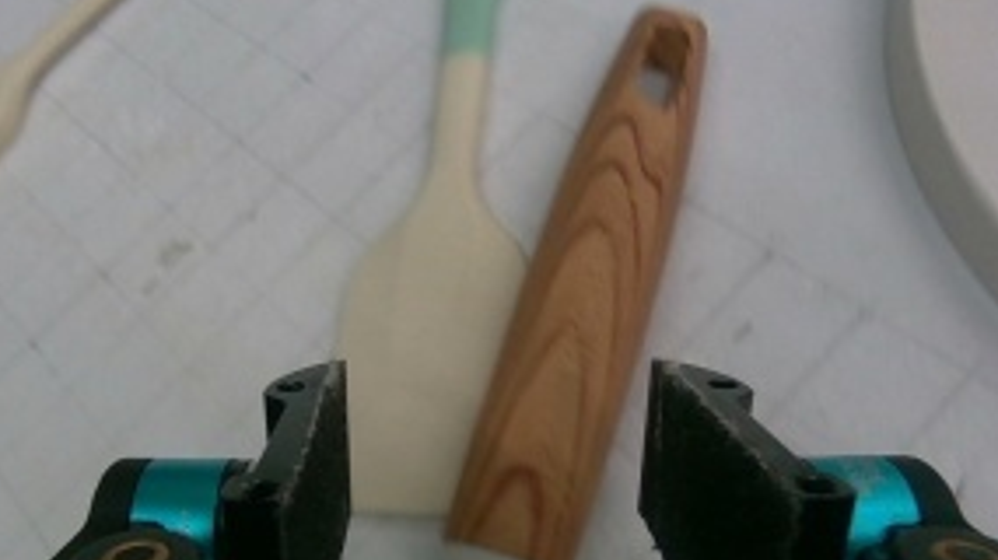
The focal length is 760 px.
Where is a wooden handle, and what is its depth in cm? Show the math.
Position in the image: (562, 376)
Endpoints: (529, 268), (649, 306)
Apparent size = sqrt((649 - 529)^2 + (306 - 268)^2) = 126 px
Real size: about 2.3 cm
Distance from the camera = focal length * real size / apparent size = 760 * 2.3 / 126 = 13.9 cm
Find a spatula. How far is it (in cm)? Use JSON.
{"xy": [432, 292], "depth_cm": 15.5}
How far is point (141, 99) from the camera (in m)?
0.205
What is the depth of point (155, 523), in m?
0.077
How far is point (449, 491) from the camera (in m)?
0.140
